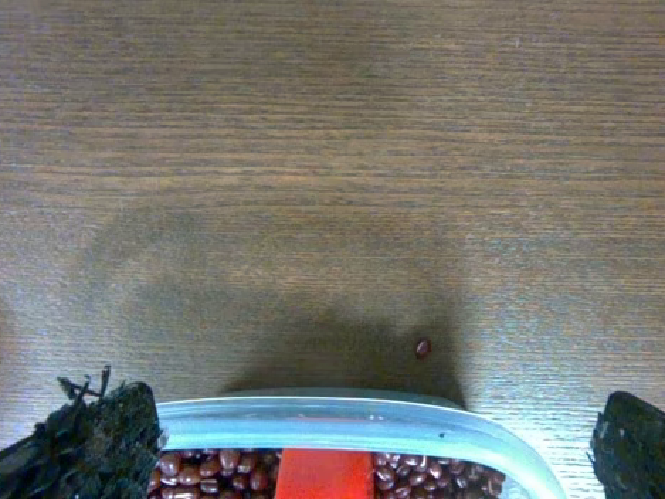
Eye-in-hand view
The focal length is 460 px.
Q1. If the end effector should aim straight at the orange scoop, what in-plane move is needed in inches? Round it. Number only. Count right and up as positive.
A1. -1, -2

